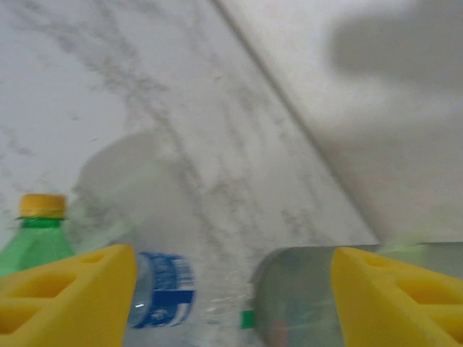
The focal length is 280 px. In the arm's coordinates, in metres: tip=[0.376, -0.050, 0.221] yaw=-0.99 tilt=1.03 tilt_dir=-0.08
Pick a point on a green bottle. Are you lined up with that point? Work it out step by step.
Green bottle: at (39, 243)
Going straight down, the gripper lands at: (68, 244)
Error right in the image: about -0.021 m
Error up in the image: about 0.001 m
Image right, in the arm's axes = (cos(yaw), sin(yaw)) = (cos(-0.99), sin(-0.99)) = (0.549, -0.836)
Image up, in the arm's axes = (-sin(yaw), cos(yaw)) = (0.836, 0.549)
Move = error right * image right + error up * image up = -0.021 * (0.549, -0.836) + 0.001 * (0.836, 0.549) = (-0.011, 0.018) m
New position = tip + move = (0.376, -0.050) + (-0.011, 0.018) = (0.365, -0.032) m
Distance to move = sqrt((-0.011)^2 + 0.018^2) = 0.021 m
Lined up (within 0.02 m)? 0.021 >= 0.02, so no
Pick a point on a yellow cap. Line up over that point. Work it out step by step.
Yellow cap: at (34, 205)
Going straight down, the gripper lands at: (68, 244)
Error right in the image: about -0.030 m
Error up in the image: about 0.028 m
Image right, in the arm's axes = (cos(yaw), sin(yaw)) = (cos(-0.99), sin(-0.99)) = (0.549, -0.836)
Image up, in the arm's axes = (-sin(yaw), cos(yaw)) = (0.836, 0.549)
Move = error right * image right + error up * image up = -0.030 * (0.549, -0.836) + 0.028 * (0.836, 0.549) = (0.007, 0.040) m
New position = tip + move = (0.376, -0.050) + (0.007, 0.040) = (0.383, -0.010) m
Distance to move = sqrt(0.007^2 + 0.040^2) = 0.041 m
Already lined up (within 0.02 m)? 0.041 >= 0.02, so no
